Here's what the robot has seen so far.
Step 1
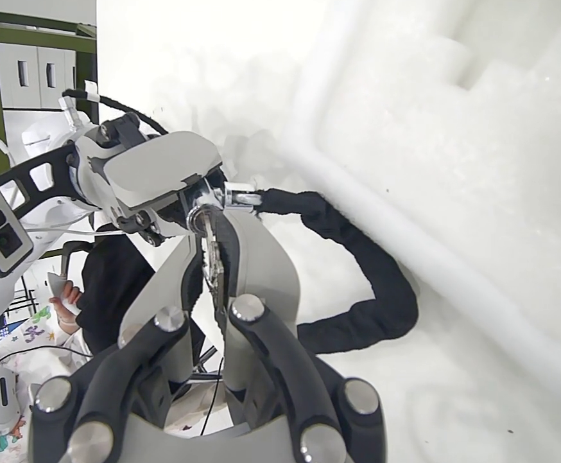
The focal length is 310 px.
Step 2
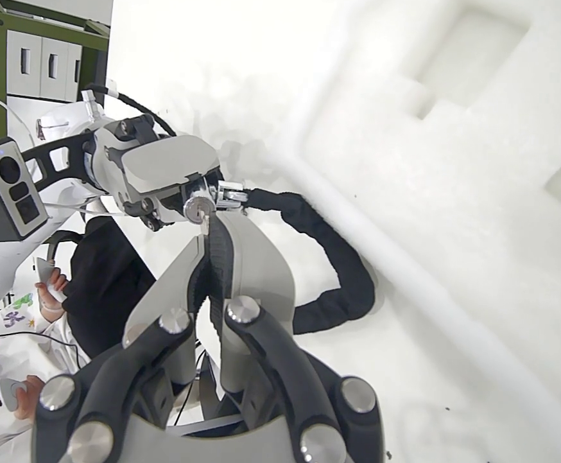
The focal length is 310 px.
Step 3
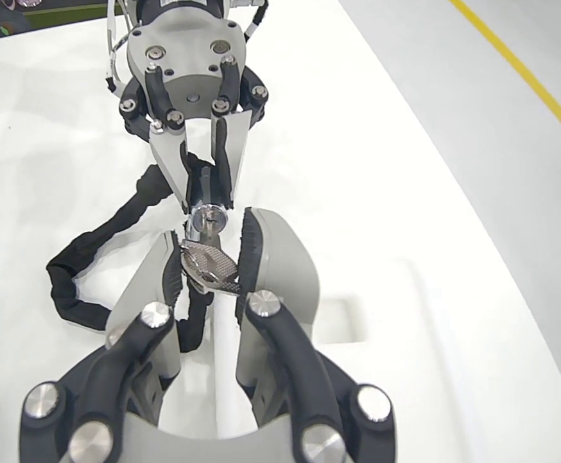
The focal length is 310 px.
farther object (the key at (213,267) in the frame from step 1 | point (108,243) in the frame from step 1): point (108,243) in the frame from step 1
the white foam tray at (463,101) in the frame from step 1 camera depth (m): 0.14
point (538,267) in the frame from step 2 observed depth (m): 0.15
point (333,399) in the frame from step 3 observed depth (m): 0.07
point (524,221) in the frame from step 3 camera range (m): 1.31
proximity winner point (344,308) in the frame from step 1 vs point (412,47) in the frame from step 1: point (412,47) in the frame from step 1
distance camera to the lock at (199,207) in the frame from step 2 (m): 0.18
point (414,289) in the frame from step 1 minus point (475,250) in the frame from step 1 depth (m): 0.06
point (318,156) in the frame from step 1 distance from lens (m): 0.19
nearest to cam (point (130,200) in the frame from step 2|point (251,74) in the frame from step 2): point (130,200) in the frame from step 2
